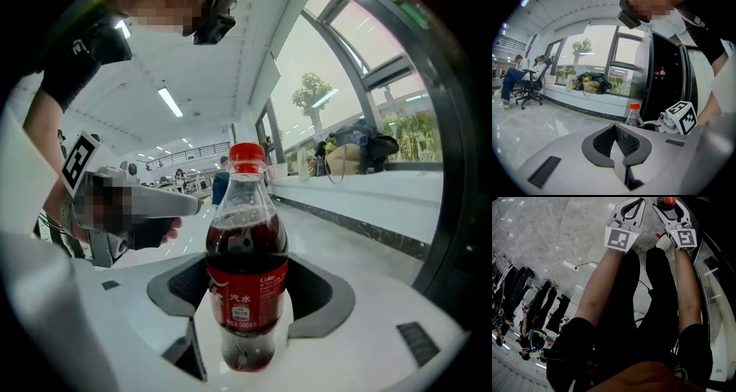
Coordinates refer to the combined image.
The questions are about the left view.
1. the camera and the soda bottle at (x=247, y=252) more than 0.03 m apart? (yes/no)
yes
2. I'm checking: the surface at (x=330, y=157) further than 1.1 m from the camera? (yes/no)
no
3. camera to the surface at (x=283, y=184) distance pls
The camera is 1.62 m from the surface at (x=283, y=184).
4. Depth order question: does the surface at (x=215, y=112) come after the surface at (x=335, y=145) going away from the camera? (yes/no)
yes
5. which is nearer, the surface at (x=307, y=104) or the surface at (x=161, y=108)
The surface at (x=307, y=104) sits closer.
